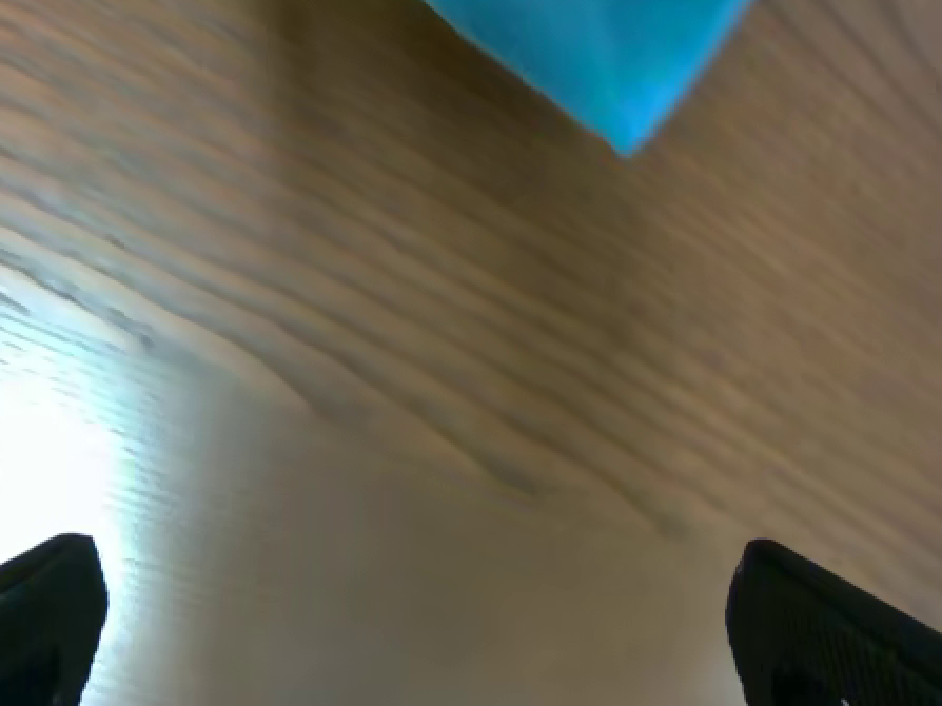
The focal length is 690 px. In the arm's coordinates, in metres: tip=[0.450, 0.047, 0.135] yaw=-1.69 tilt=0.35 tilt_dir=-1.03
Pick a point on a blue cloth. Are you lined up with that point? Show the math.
Blue cloth: at (603, 22)
Going straight down, the gripper lands at: (290, 333)
Offset right in the image ≈ 0.087 m
Offset up in the image ≈ 0.095 m
Image right, in the arm's axes = (cos(yaw), sin(yaw)) = (cos(-1.69), sin(-1.69)) = (-0.119, -0.993)
Image up, in the arm's axes = (-sin(yaw), cos(yaw)) = (0.993, -0.119)
Move = offset right × image right + offset up × image up = 0.087 × (-0.119, -0.993) + 0.095 × (0.993, -0.119) = (0.084, -0.098) m
New position = tip + move = (0.450, 0.047) + (0.084, -0.098) = (0.534, -0.051) m
Length of the move = √(0.084² + (-0.098)²) = 0.129 m
Lined up (within 0.02 m)? 0.129 ≥ 0.02, so no
